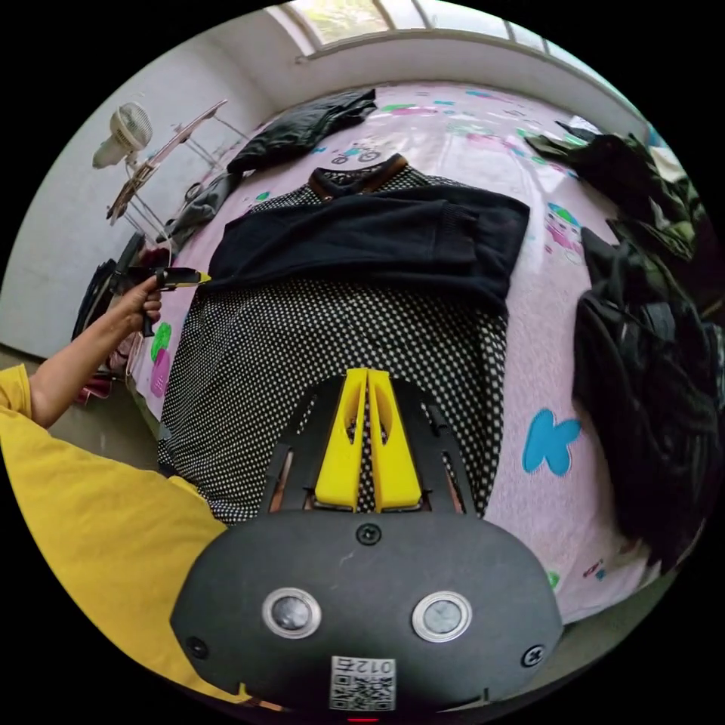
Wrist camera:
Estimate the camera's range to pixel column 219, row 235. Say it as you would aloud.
twenty-one inches

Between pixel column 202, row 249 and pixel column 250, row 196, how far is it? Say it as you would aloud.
ten inches

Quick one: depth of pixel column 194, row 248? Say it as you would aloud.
twenty-two inches

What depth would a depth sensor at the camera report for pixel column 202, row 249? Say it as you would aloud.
twenty-one inches

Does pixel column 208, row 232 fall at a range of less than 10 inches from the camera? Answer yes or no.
no

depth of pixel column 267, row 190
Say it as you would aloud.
twenty inches

